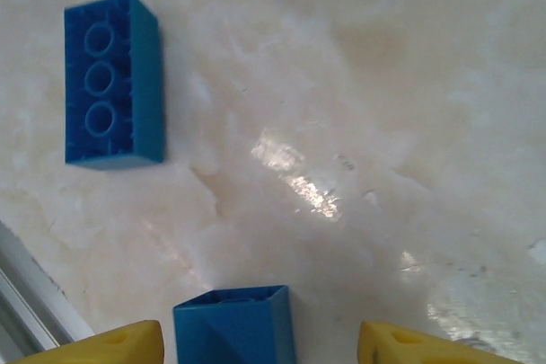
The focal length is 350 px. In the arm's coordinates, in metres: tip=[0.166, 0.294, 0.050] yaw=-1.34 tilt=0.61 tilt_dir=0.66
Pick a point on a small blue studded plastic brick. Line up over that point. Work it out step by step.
Small blue studded plastic brick: pixel (113, 61)
Going straight down, the gripper lands at: (270, 330)
Error right in the image ≈ -0.066 m
Error up in the image ≈ 0.097 m
Image right, in the arm's axes = (cos(yaw), sin(yaw)) = (cos(-1.34), sin(-1.34)) = (0.229, -0.973)
Image up, in the arm's axes = (-sin(yaw), cos(yaw)) = (0.973, 0.229)
Move = error right * image right + error up * image up = -0.066 * (0.229, -0.973) + 0.097 * (0.973, 0.229) = (0.079, 0.086) m
Target = tip + move = (0.166, 0.294) + (0.079, 0.086) = (0.245, 0.380) m
Length of the move = sqrt(0.079^2 + 0.086^2) = 0.117 m
Lined up before moving (within 0.02 m)? 0.117 >= 0.02, so no
